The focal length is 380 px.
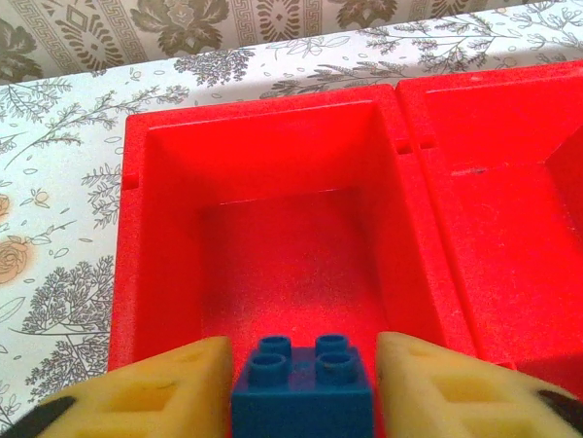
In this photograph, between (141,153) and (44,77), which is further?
(44,77)

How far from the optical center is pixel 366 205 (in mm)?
214

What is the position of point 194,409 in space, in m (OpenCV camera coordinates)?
(-0.017, 0.033, 0.066)

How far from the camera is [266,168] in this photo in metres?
0.201

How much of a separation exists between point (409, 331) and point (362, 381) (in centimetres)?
9.3

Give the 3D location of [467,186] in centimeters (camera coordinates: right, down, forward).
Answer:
(10.8, -2.0, 22.8)

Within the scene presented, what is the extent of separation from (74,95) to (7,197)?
0.086m

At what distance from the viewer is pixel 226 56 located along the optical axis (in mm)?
285

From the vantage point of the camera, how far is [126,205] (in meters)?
0.148

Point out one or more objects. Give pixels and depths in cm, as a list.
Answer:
- bright red three-compartment plastic tray [265, 117]: 16.5 cm

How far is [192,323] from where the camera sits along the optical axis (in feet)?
0.620

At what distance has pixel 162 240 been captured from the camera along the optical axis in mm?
164

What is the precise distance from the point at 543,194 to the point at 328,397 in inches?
8.44

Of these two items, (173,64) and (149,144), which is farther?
(173,64)

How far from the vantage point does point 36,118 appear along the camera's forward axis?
10.61 inches

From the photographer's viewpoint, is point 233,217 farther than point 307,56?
No

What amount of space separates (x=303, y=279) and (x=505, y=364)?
0.363 feet

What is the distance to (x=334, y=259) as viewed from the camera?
8.42 inches
